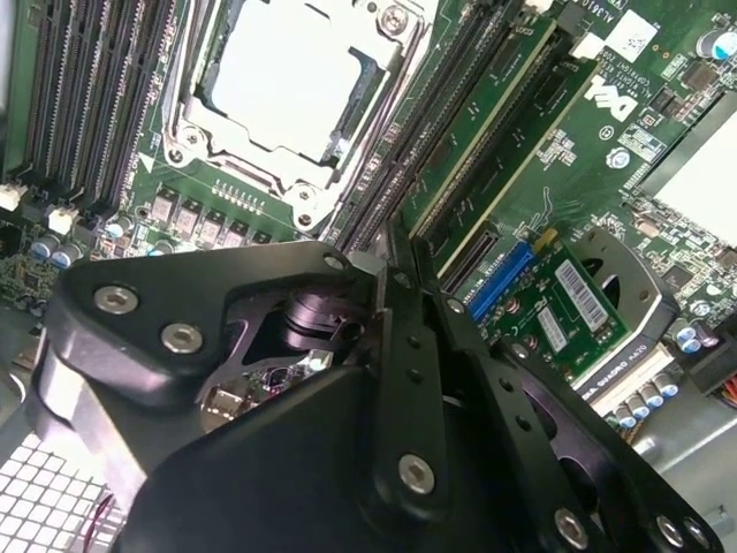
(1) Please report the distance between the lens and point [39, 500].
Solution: 17.1 centimetres
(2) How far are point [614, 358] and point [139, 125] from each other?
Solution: 18.4 centimetres
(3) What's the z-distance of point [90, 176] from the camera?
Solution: 18.2 centimetres
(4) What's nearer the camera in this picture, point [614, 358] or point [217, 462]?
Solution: point [217, 462]
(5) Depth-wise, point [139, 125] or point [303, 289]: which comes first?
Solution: point [303, 289]
